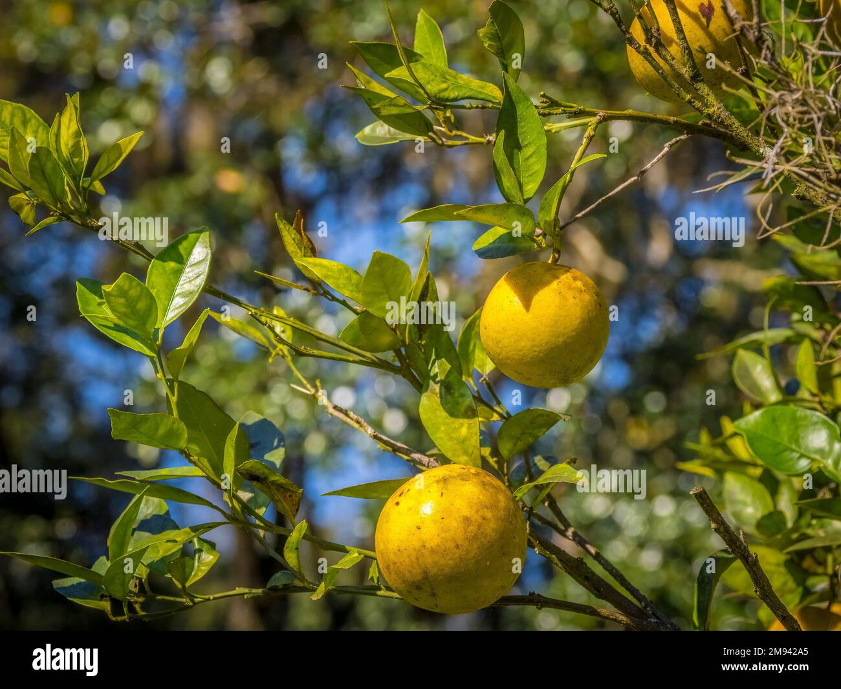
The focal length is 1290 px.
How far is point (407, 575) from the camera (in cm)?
62.1
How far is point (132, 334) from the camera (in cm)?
67.8
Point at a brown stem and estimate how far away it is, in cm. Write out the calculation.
Position in the image: (745, 559)
Endpoints: (695, 487), (796, 630)
Span in pixels = sqrt((796 - 695)^2 + (630 - 487)^2) = 175 px
Real span: about 8.7 cm
Depth = focal length * real span / span in pixels = 1290 * 8.7 / 175 = 64.1 cm
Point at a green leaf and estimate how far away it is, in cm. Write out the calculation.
Position in the image: (151, 492)
Endpoints: (72, 476), (223, 512)
Span in pixels = sqrt((223 - 72)^2 + (512 - 476)^2) = 155 px
Real span: about 8.3 cm
Depth = focal length * real span / span in pixels = 1290 * 8.3 / 155 = 69.1 cm
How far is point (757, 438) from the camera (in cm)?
71.7
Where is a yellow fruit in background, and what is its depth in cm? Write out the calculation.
Position in the image: (451, 540)
Endpoints: (377, 559), (523, 521)
Span in pixels = sqrt((523 - 377)^2 + (559 - 521)^2) = 151 px
Real span: about 7.3 cm
Depth = focal length * real span / span in pixels = 1290 * 7.3 / 151 = 62.4 cm
